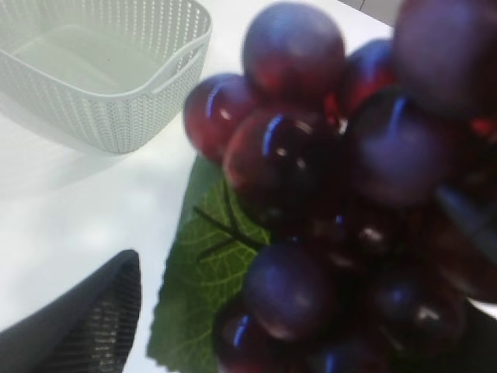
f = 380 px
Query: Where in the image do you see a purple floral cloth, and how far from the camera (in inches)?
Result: I can't find the purple floral cloth in this picture.
Query: Point to a white basket, then give the depth in inches.
Result: (116, 86), 15 inches
